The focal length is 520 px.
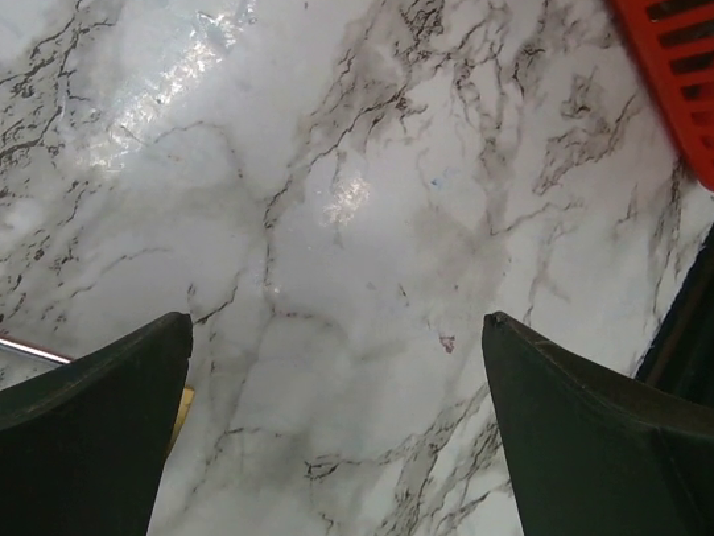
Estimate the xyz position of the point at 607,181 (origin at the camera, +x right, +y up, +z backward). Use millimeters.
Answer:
(124, 43, -254)

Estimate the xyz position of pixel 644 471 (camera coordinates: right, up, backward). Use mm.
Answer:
(38, -27, -67)

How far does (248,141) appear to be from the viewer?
0.557 feet

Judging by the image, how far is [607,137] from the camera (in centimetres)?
25.4

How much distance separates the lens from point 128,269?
0.504 feet

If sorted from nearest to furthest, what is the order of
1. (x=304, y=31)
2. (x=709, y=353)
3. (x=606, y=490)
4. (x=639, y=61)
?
(x=606, y=490)
(x=304, y=31)
(x=639, y=61)
(x=709, y=353)

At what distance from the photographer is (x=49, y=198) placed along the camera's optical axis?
143 millimetres

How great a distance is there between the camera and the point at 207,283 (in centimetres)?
16.5

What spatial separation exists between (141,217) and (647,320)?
0.824 feet

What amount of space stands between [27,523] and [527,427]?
0.094 meters

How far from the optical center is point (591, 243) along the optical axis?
0.250m

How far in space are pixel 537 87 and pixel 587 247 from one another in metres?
0.079

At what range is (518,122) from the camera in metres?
0.226

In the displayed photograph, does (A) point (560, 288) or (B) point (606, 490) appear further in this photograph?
(A) point (560, 288)

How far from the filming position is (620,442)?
0.240 ft

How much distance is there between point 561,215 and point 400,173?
3.53 inches

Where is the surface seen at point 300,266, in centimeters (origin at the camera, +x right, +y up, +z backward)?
(-2.0, 0.1, -17.9)

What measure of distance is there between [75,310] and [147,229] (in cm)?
3.1

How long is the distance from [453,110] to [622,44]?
0.388ft

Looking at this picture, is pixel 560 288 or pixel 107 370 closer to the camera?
pixel 107 370

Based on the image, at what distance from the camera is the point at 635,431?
0.070 m

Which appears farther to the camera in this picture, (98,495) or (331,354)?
(331,354)

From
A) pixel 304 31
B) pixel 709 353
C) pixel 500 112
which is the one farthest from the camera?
pixel 709 353
